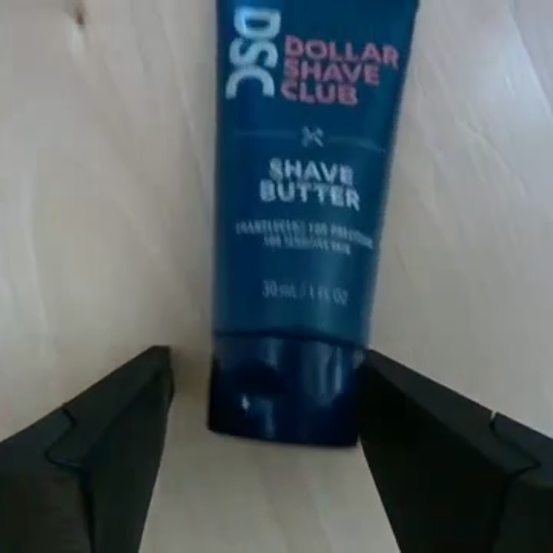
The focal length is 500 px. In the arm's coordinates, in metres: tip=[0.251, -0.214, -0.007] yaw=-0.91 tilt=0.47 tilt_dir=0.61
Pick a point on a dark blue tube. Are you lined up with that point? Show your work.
Dark blue tube: at (309, 183)
Where the gripper would land: (259, 368)
Error right in the picture ≈ 0.007 m
Error up in the picture ≈ 0.035 m
Picture right, in the arm's axes = (cos(yaw), sin(yaw)) = (cos(-0.91), sin(-0.91)) = (0.614, -0.790)
Picture up, in the arm's axes = (-sin(yaw), cos(yaw)) = (0.790, 0.614)
Move = error right × picture right + error up × picture up = 0.007 × (0.614, -0.790) + 0.035 × (0.790, 0.614) = (0.032, 0.016) m
New position = tip + move = (0.251, -0.214) + (0.032, 0.016) = (0.283, -0.198) m
Distance to move = √(0.032² + 0.016²) = 0.036 m
Lined up (within 0.02 m)? 0.036 ≥ 0.02, so no
